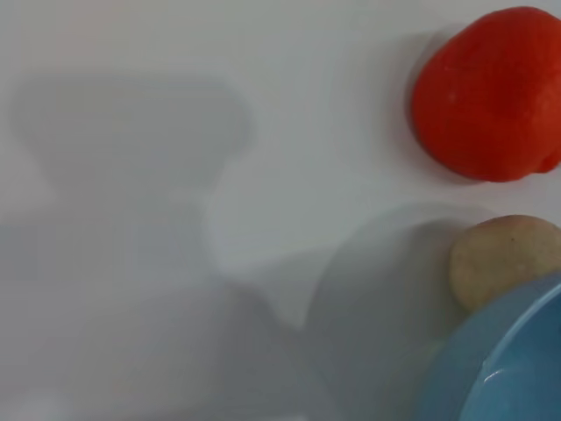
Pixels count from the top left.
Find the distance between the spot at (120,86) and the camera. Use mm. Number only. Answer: 236
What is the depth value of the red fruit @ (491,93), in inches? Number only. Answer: 9.4
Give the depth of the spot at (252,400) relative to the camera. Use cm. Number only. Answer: 21.9
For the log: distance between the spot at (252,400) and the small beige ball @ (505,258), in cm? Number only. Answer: 11.9
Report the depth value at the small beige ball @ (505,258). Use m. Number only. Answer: 0.222
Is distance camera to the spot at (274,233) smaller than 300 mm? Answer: Yes
